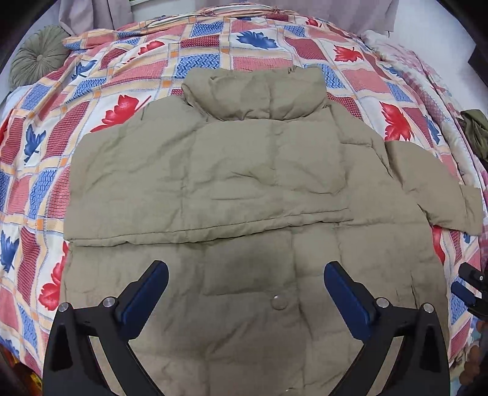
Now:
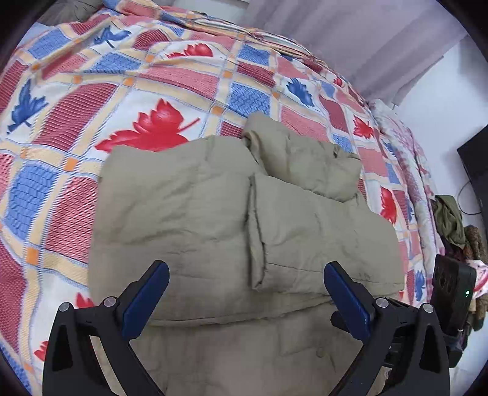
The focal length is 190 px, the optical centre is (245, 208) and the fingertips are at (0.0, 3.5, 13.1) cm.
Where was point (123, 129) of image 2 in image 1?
[96, 126]
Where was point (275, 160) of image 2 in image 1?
[202, 96]
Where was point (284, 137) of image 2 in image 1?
[210, 75]
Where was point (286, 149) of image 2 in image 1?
[208, 82]
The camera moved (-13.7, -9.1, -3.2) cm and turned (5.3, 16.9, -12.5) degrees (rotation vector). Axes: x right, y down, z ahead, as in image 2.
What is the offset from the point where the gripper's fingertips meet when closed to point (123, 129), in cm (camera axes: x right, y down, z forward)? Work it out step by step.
Match in image 1: (96, 126)
Lens distortion: too large to triangulate
Estimated depth: about 21.2 cm
Right of the camera: about -17.4 cm
Down from the camera: about -11.3 cm
From the fingertips = (right, down, depth) - fingertips = (-17.4, -11.3, 21.2) - (0.0, 3.5, 13.1) = (-17.4, -14.8, 8.1) cm
Between the fingers? no
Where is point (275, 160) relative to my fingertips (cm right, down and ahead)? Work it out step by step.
Match in image 1: (202, 96)
Lens distortion: large, but it has little effect on this depth
Corrected for the turn = (202, 96) rotated by (-5.3, -16.9, 12.5) degrees = (168, 96)
Disparity in x = 168 - 275 = -107 px
Pixels from centre = 168 - 245 = -77 px
Depth = (focal length * move right - pixels from centre * move ahead) / disparity = (190 * (-13.7) - (-77) * (-3.2)) / (-107) = (-2603 - 246.4) / (-107) = -2849.4 / (-107) = 26.6 cm
Right of the camera: about 4.3 cm
Down from the camera: about -7.0 cm
From the fingertips = (right, down, depth) - fingertips = (4.3, -7.0, 26.6) - (0.0, 3.5, 13.1) = (4.3, -10.5, 13.5) cm
Between the fingers? no
